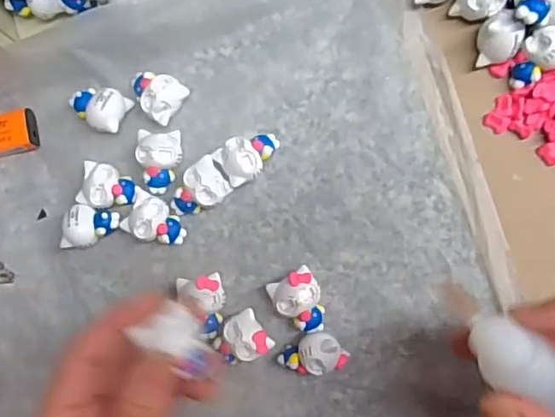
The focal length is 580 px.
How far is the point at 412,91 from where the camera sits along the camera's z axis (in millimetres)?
332

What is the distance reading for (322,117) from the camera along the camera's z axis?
1.098ft

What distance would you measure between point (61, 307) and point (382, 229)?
19.0cm

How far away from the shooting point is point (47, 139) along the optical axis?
1.123 ft

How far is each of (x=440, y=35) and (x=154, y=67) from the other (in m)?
0.16

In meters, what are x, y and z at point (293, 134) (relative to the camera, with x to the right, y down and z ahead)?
(0.008, -0.041, 0.336)

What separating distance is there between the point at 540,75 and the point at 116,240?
243 millimetres

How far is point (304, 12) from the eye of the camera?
0.35 metres

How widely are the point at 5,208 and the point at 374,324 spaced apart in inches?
8.91

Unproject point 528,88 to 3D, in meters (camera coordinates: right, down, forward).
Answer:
(0.127, -0.060, 0.319)

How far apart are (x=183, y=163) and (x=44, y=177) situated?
0.09m

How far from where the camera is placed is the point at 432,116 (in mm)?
330

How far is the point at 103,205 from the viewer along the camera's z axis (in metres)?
0.32

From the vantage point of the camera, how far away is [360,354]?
31.7cm

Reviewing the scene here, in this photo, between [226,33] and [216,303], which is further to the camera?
[226,33]

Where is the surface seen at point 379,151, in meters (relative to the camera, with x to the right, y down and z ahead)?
(0.054, -0.030, 0.330)

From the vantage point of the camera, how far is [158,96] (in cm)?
32.3

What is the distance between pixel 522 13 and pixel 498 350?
0.559 feet

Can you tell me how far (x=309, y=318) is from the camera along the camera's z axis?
307mm
